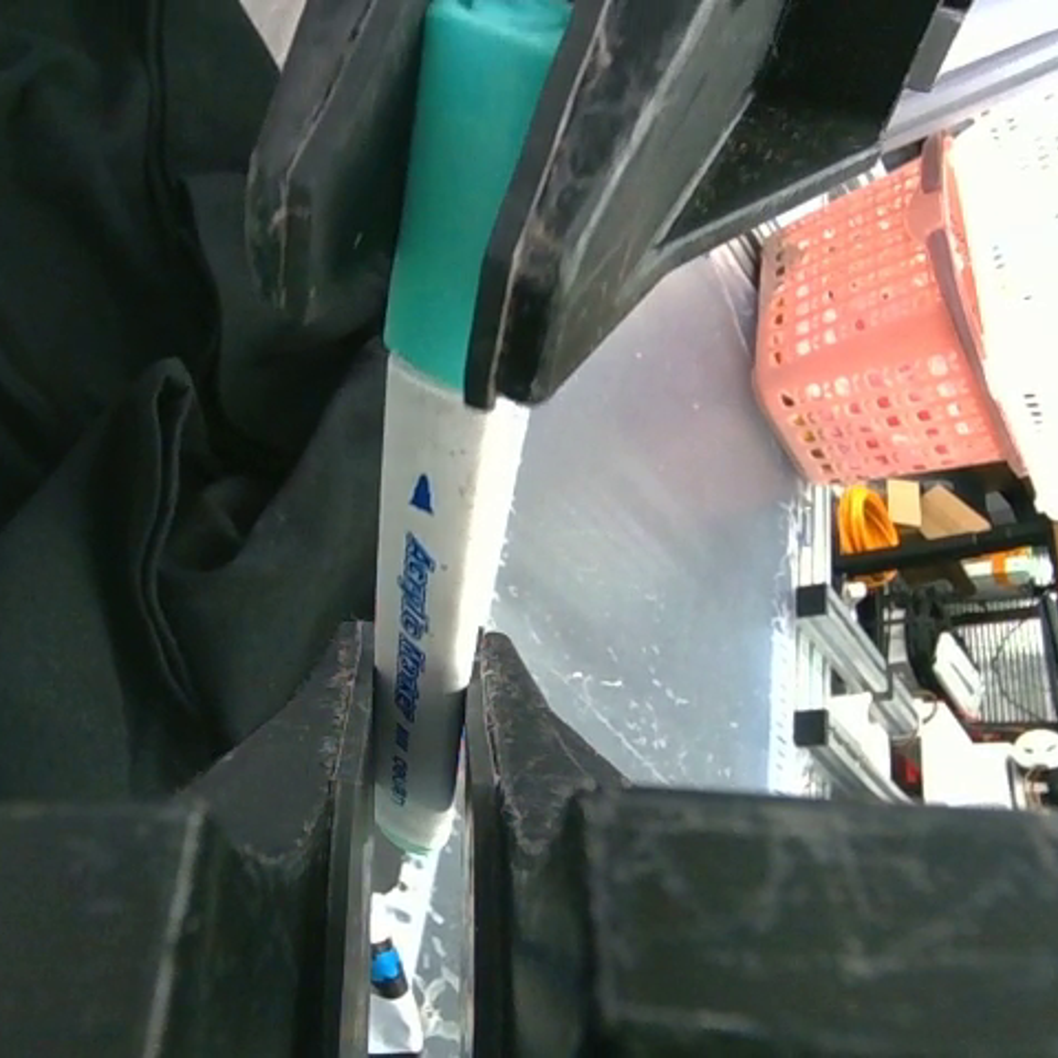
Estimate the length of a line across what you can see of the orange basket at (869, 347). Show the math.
Physical size ~ 16.9 cm
Edges: (759, 353), (974, 304)
Size in pixels = sqrt((974 - 759)**2 + (353 - 304)**2) = 221 px
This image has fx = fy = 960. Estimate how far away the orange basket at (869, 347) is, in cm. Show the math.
Depth = focal length * physical size / size in pixels = 960 * 16.9 / 221 = 73.4 cm
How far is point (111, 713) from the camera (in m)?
0.240
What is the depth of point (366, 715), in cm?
10.7
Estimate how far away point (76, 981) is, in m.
0.031
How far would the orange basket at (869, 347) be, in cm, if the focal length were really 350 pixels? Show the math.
Depth = focal length * physical size / size in pixels = 350 * 16.9 / 221 = 26.8 cm
